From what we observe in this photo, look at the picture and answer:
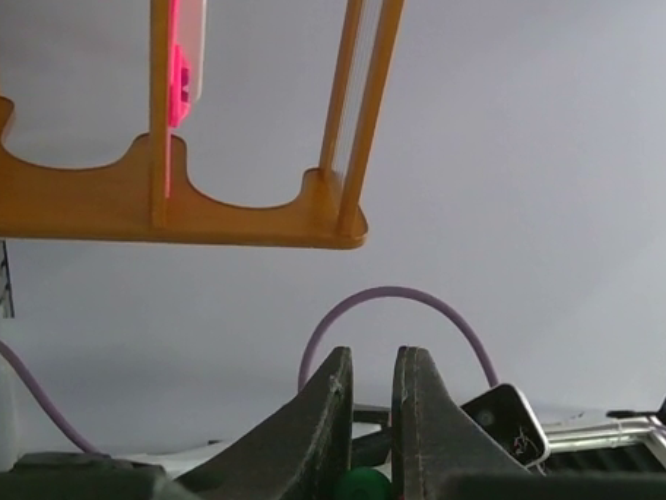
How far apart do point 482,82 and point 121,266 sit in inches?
17.01

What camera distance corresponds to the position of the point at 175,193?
19.43 inches

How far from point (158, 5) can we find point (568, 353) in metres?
0.745

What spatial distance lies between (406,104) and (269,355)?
34.8 centimetres

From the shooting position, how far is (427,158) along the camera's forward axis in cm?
70.5

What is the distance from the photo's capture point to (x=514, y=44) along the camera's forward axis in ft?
2.159

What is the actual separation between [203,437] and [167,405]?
0.249ft

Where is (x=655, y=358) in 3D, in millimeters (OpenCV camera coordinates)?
(510, 172, 942)

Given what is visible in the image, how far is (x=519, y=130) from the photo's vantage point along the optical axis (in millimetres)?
708

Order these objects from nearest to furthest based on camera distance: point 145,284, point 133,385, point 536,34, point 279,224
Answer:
point 279,224, point 536,34, point 145,284, point 133,385

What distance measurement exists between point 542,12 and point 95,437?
717mm

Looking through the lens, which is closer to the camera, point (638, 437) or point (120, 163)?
point (120, 163)

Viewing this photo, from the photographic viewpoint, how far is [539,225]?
2.549 ft

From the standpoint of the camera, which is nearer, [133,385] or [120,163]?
[120,163]

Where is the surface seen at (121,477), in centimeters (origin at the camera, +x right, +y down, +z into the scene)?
(-1.1, 1.2, 3.4)

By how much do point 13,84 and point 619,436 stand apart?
92.8 centimetres

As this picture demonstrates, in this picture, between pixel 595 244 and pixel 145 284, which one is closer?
pixel 145 284

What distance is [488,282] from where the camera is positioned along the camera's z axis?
2.643 feet

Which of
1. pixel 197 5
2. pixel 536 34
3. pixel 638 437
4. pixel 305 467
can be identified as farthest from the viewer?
pixel 638 437

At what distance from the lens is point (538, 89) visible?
68.7cm

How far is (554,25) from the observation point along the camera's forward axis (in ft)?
2.152

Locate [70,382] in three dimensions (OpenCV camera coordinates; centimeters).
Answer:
(-30.0, 15.4, 76.2)

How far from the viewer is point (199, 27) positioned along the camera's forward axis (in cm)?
44.3
